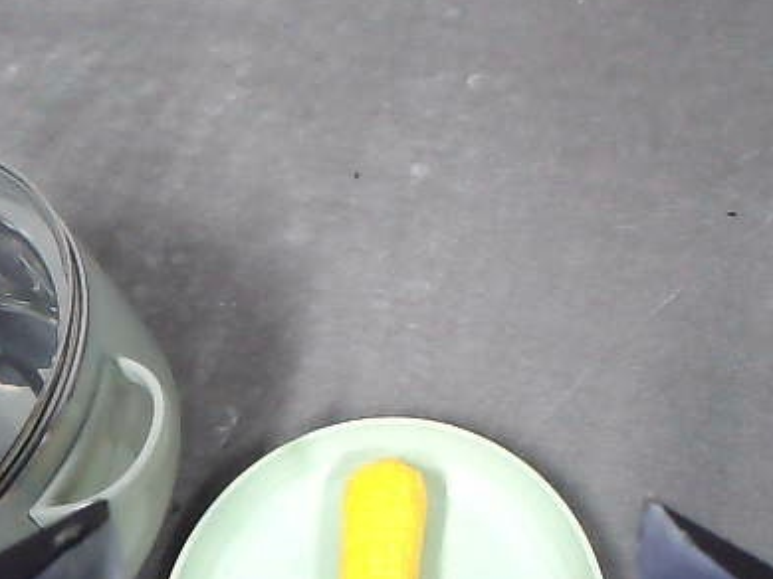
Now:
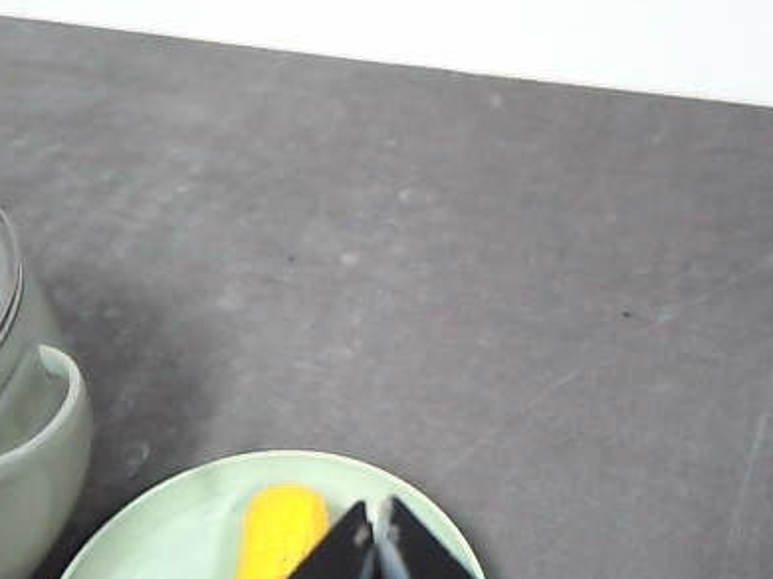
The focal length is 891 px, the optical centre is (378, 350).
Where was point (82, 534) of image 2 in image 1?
[185, 514]
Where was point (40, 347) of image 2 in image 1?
[119, 360]
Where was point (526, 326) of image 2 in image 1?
[619, 238]
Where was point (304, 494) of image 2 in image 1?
[399, 471]
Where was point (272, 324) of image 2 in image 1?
[345, 257]
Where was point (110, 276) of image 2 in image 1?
[171, 213]
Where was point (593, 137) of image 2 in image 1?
out of view
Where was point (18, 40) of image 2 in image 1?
out of view
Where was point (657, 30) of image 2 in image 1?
out of view
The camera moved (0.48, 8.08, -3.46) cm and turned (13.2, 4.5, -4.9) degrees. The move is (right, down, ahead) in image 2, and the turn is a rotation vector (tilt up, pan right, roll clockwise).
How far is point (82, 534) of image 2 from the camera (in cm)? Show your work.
In image 1: (185, 514)
Lens distortion: small
With the camera's turn undone = (185, 514) rotated by (-13.2, -4.5, 4.9) degrees = (69, 723)
Disparity in y = 723 - 534 = 189 px
Pixels from centre = 723 - 350 = 373 px
Depth = (focal length × move down - pixels from centre × move ahead) / disparity = (891 × 8.08 - 373 × (-3.46)) / 189 = (7199.28 - (-1290.58)) / 189 = 8489.86 / 189 = 44.9 cm
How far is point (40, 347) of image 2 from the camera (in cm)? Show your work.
In image 1: (119, 360)
Lens distortion: small
With the camera's turn undone = (119, 360) rotated by (-13.2, -4.5, 4.9) degrees = (24, 546)
Disparity in y = 546 - 347 = 199 px
Pixels from centre = 546 - 350 = 196 px
Depth = (focal length × move down - pixels from centre × move ahead) / disparity = (891 × 8.08 - 196 × (-3.46)) / 199 = (7199.28 - (-678.16)) / 199 = 7877.44 / 199 = 39.6 cm
